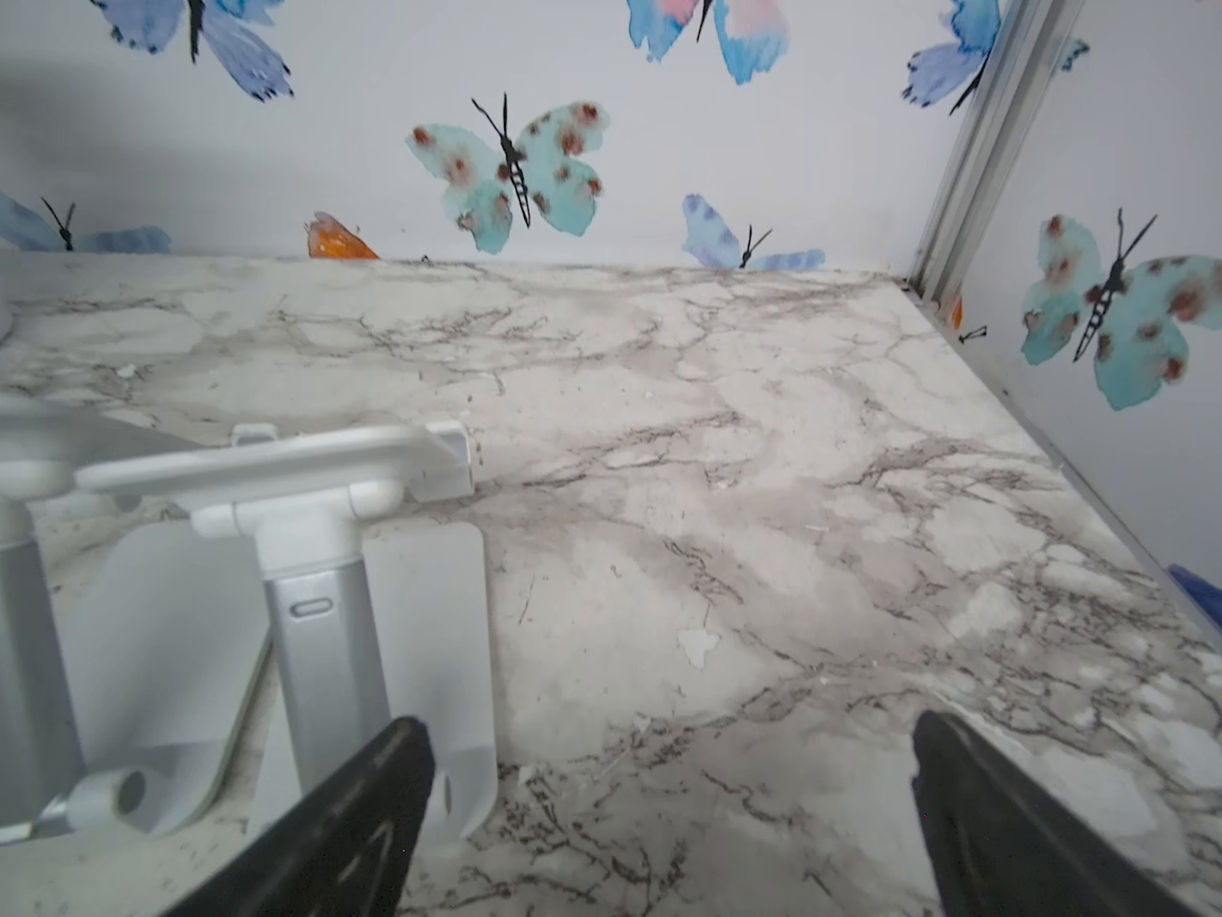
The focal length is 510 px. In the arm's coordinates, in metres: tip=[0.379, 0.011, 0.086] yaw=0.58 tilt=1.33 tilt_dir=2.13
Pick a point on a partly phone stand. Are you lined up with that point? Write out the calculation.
Partly phone stand: at (94, 720)
Going straight down, the gripper lands at: (641, 871)
Offset right in the image: about -0.174 m
Offset up in the image: about 0.032 m
Image right, in the arm's axes = (cos(yaw), sin(yaw)) = (cos(0.58), sin(0.58)) = (0.836, 0.548)
Image up, in the arm's axes = (-sin(yaw), cos(yaw)) = (-0.548, 0.836)
Move = offset right * image right + offset up * image up = -0.174 * (0.836, 0.548) + 0.032 * (-0.548, 0.836) = (-0.163, -0.069) m
New position = tip + move = (0.379, 0.011) + (-0.163, -0.069) = (0.216, -0.058) m
Length of the move = sqrt((-0.163)^2 + (-0.069)^2) = 0.177 m
Lined up (within 0.02 m)? 0.177 >= 0.02, so no
